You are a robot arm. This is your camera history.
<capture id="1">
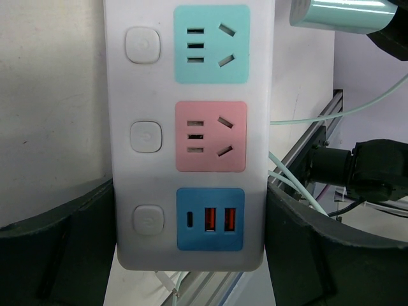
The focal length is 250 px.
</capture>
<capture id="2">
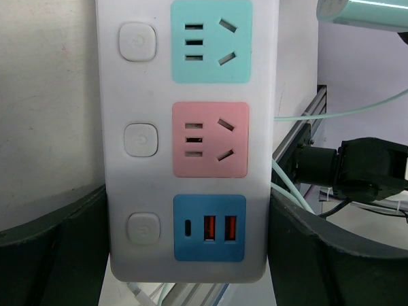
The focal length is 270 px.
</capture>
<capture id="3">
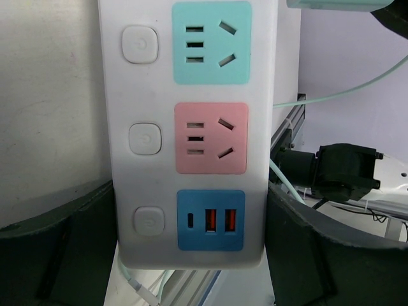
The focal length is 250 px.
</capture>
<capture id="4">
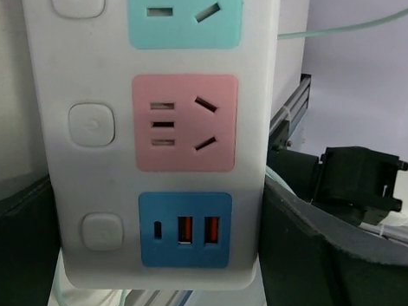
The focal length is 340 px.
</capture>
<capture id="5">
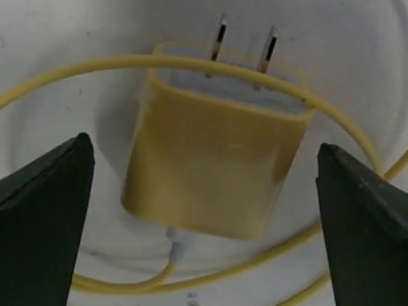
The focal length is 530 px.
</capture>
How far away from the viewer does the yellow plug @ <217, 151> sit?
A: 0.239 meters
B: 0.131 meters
B
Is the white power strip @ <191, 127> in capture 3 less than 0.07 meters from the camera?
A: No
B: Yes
A
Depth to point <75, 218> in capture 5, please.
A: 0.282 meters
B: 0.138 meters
B
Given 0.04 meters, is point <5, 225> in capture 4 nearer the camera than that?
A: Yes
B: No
B
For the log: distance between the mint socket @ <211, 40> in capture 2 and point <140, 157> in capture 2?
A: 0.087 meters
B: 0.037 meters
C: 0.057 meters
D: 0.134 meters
C
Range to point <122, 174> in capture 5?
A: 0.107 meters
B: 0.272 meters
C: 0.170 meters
C
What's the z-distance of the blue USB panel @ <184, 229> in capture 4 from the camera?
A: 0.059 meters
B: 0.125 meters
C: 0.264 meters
B
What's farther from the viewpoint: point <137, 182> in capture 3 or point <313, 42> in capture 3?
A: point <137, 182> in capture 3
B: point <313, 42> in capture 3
B
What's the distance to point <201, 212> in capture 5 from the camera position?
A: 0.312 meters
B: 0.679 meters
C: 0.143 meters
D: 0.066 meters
C
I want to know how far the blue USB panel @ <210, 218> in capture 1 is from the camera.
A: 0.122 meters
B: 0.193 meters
A
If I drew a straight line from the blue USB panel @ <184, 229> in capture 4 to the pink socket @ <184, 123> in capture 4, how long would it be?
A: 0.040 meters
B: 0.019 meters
A
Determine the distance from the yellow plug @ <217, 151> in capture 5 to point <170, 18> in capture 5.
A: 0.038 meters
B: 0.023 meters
A
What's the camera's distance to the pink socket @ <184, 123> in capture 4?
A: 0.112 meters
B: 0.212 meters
A
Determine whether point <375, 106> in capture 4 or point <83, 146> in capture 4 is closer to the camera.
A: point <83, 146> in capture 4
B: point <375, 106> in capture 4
A
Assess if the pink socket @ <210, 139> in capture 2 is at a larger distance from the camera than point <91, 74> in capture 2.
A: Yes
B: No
B
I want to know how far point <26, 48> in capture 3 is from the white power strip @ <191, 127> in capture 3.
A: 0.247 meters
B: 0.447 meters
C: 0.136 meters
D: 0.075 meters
D
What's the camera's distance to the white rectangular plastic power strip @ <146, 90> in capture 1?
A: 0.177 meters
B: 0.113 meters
B
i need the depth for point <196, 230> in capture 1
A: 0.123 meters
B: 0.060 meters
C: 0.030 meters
A
